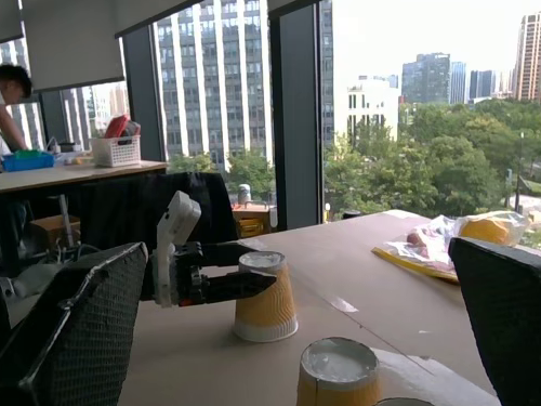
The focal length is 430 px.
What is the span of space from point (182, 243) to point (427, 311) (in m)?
0.303

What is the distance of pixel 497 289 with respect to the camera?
84mm

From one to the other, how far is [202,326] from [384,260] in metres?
0.323

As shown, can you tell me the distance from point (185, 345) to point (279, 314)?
0.354 ft

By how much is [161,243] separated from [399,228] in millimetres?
542

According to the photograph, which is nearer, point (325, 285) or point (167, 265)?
point (167, 265)

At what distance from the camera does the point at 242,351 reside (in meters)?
0.453

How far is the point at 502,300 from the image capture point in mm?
82

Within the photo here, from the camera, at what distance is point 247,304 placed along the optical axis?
18.28 inches

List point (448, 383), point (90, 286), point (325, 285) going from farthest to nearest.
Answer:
1. point (325, 285)
2. point (448, 383)
3. point (90, 286)

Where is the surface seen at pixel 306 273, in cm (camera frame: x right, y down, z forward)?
(5.4, 10.7, 65.9)

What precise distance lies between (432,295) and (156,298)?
0.352 m

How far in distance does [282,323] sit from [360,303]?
0.127 m

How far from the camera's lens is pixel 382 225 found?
0.865 metres

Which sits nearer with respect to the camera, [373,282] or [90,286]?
[90,286]

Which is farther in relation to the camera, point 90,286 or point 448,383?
point 448,383

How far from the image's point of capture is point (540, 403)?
0.236 feet

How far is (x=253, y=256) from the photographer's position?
0.485 m

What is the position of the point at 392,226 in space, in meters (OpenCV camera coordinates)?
(0.238, 0.048, 0.859)

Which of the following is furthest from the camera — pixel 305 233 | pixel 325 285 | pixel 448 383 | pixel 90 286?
pixel 305 233

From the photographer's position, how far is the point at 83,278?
7.3 centimetres

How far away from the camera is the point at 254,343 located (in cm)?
46.6

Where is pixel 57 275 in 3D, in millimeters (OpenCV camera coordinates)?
(-38, 13, 75)
